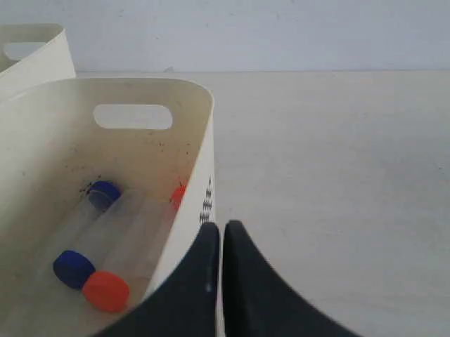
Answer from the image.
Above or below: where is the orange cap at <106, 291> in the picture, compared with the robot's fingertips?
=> below
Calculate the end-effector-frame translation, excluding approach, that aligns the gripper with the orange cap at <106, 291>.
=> 8.8 cm left / 12.0 cm down
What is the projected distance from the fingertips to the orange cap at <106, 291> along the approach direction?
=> 11.4 cm
